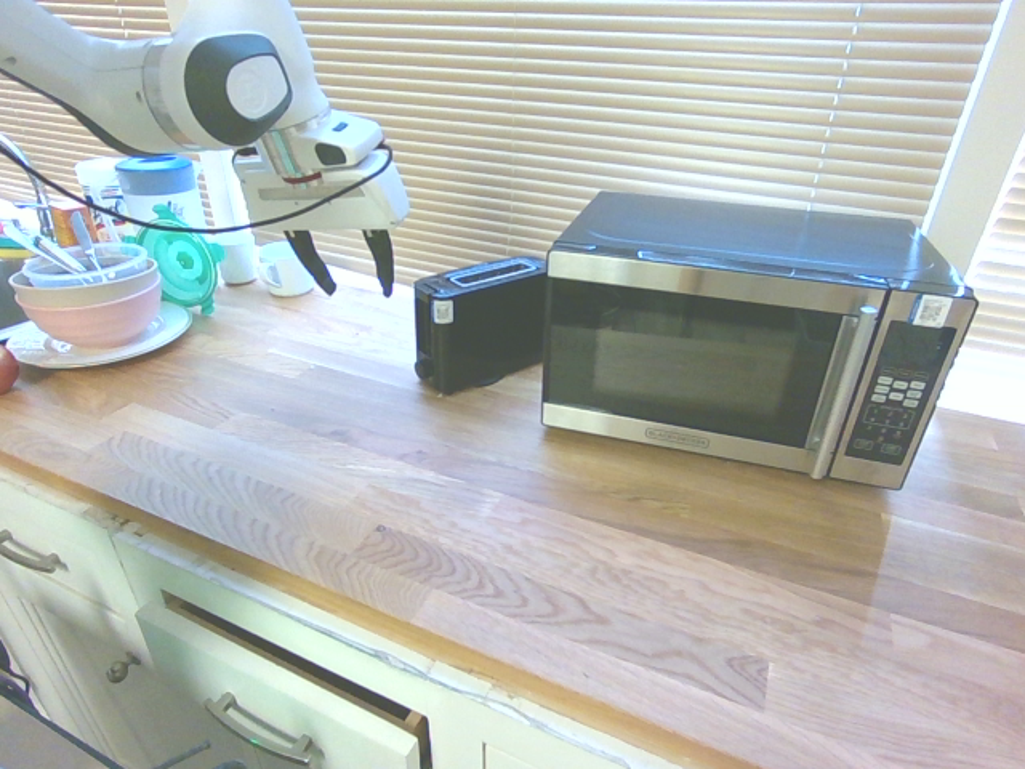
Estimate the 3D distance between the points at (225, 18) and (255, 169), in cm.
18.0
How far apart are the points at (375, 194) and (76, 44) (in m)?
0.272
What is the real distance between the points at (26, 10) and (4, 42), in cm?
3.4
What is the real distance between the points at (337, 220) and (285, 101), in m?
0.153
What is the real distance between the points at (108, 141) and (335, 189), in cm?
20.7
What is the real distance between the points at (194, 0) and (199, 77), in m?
0.086
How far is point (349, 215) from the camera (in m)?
0.695
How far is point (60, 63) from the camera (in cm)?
51.2
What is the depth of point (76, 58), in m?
0.525
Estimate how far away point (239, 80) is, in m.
0.526
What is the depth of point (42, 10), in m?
0.496
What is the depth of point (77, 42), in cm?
52.6
